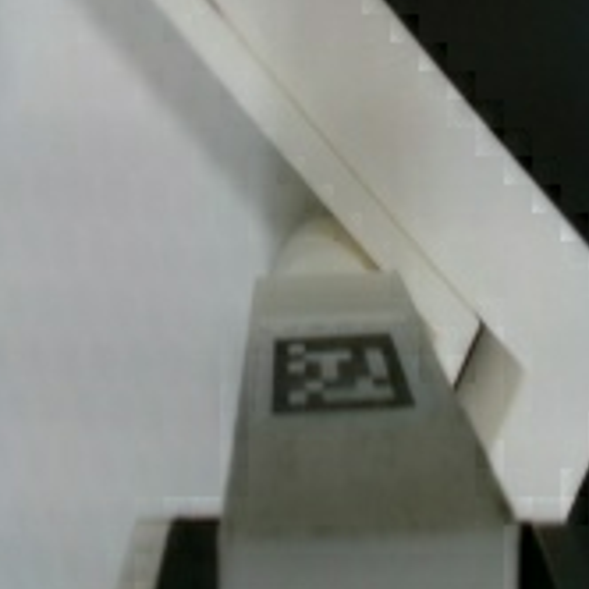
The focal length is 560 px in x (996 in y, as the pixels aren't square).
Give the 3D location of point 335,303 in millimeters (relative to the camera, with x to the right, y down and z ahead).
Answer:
(7, 1, 100)

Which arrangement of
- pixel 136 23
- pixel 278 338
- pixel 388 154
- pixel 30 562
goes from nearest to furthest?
pixel 278 338 → pixel 388 154 → pixel 136 23 → pixel 30 562

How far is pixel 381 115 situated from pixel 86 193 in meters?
0.082

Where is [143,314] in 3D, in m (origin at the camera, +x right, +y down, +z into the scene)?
(-0.041, 0.003, 0.156)

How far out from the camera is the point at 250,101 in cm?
12.0

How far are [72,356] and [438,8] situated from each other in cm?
11.2

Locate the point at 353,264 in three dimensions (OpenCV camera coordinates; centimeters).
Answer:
(1.3, -0.4, 12.7)

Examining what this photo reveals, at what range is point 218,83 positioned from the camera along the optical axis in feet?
0.477

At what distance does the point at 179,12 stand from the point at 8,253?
72mm

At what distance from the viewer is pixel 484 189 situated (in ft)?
0.392

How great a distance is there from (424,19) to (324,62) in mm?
38

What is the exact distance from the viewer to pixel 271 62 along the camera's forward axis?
4.67 inches

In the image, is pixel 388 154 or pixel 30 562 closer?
pixel 388 154

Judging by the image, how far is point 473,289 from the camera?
123 mm

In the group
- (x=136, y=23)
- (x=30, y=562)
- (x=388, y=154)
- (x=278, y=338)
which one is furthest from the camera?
(x=30, y=562)

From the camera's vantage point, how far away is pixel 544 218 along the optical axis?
12.0 cm

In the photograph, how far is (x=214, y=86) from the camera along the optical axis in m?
0.146

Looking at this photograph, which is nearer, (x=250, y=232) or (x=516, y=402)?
(x=516, y=402)

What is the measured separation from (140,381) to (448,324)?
0.086m

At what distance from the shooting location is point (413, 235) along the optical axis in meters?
0.122

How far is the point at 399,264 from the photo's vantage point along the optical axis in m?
0.123

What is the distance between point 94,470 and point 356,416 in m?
0.113

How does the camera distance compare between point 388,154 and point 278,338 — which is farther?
point 388,154
